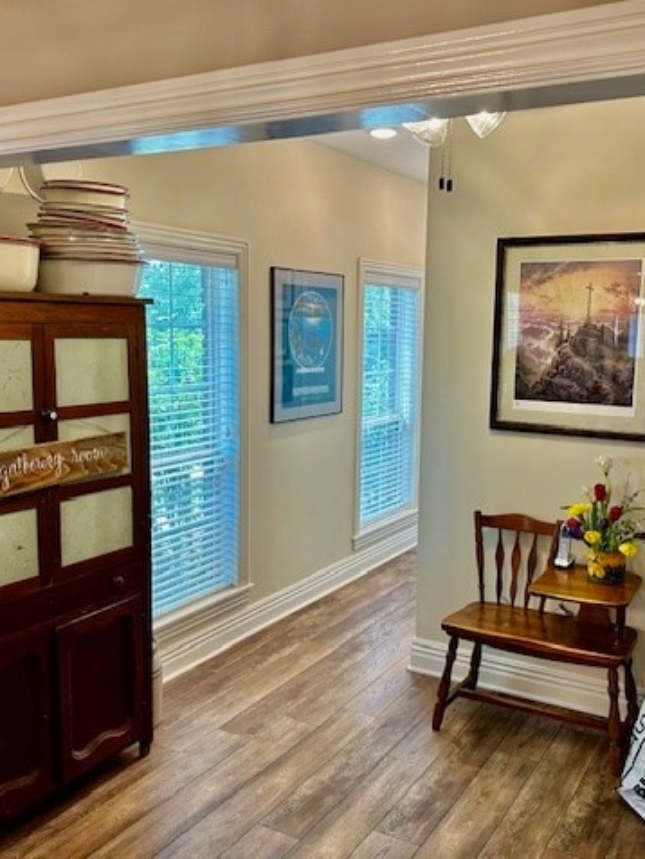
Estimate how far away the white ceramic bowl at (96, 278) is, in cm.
272.7
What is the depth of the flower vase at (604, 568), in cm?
321.1
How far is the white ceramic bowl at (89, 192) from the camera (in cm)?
273.0
